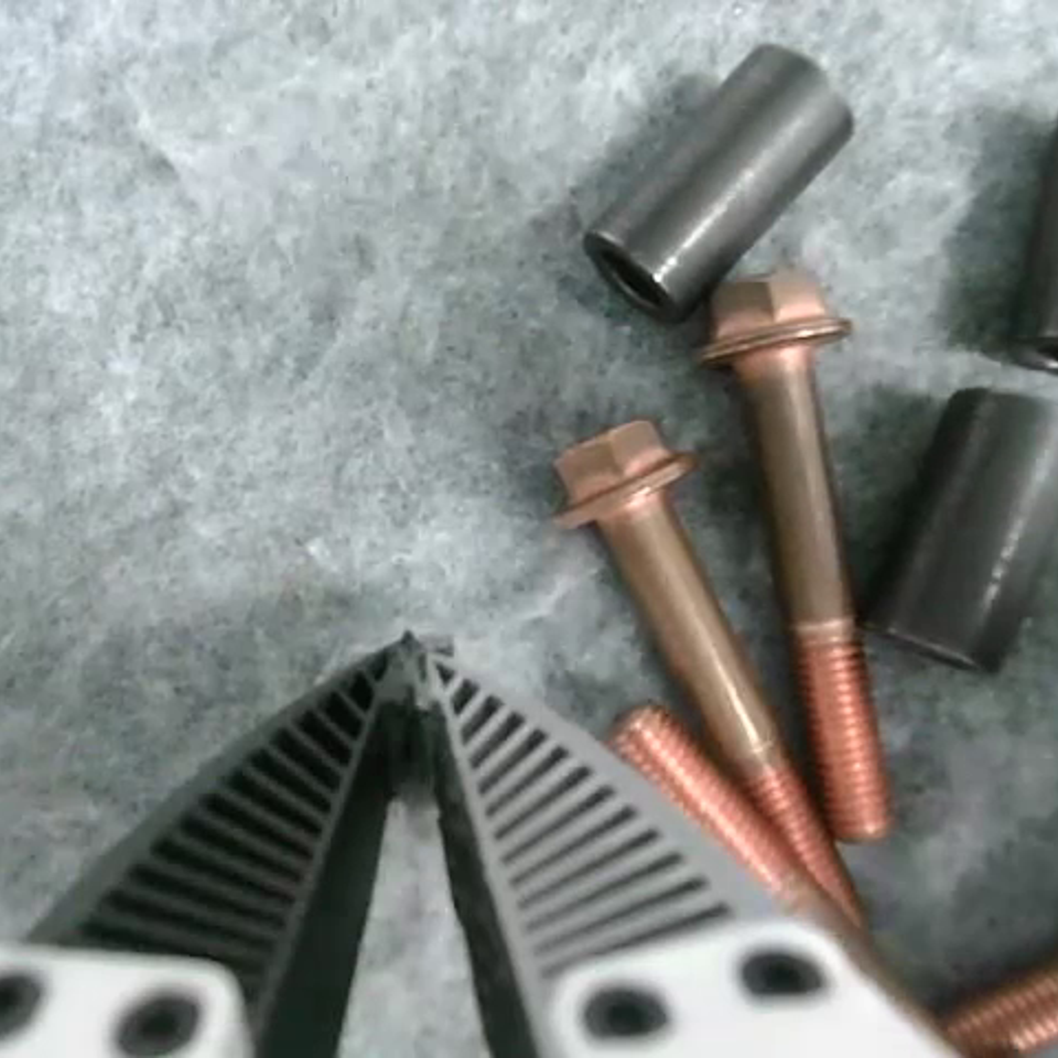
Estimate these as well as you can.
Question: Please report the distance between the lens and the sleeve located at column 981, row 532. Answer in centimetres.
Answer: Approx. 12.1 centimetres.

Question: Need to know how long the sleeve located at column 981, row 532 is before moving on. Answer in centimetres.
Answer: Approx. 3.3 centimetres.

